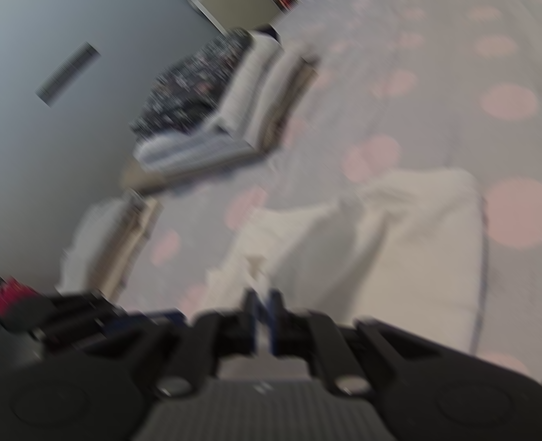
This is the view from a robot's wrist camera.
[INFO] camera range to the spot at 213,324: 89 mm
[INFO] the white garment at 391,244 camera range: 193 mm
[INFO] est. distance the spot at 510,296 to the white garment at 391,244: 100 mm
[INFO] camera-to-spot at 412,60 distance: 382 mm
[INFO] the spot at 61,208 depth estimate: 1265 mm
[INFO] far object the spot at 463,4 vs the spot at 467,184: The spot at 463,4
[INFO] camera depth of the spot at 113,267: 528 mm
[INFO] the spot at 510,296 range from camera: 157 mm
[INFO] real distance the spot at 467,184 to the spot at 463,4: 516 mm
